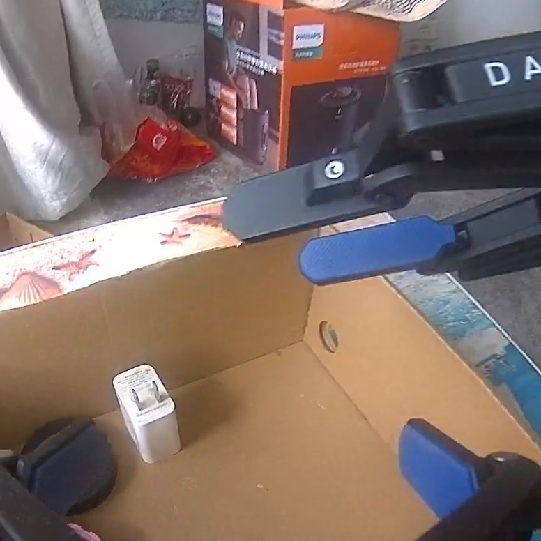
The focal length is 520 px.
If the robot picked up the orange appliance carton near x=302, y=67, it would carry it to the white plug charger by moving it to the left in the frame.
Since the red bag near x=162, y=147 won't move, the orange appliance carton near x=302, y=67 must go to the left in the image to meet it.
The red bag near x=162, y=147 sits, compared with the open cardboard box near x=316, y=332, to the left in the photo.
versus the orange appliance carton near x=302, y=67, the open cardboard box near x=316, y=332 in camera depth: closer
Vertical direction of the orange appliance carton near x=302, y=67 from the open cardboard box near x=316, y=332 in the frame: up
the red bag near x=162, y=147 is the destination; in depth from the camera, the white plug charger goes farther
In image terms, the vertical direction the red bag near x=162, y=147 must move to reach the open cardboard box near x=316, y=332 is down.
